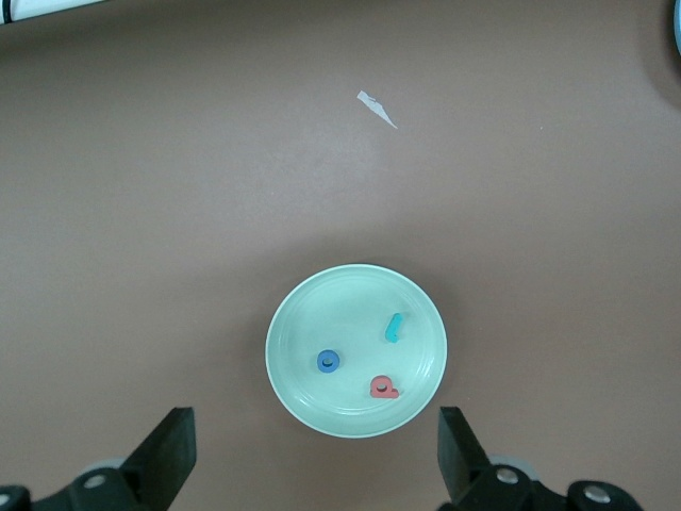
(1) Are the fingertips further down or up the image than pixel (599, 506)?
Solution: up
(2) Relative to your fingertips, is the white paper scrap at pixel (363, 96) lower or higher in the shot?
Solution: higher
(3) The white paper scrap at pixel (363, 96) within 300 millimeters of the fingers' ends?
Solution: no
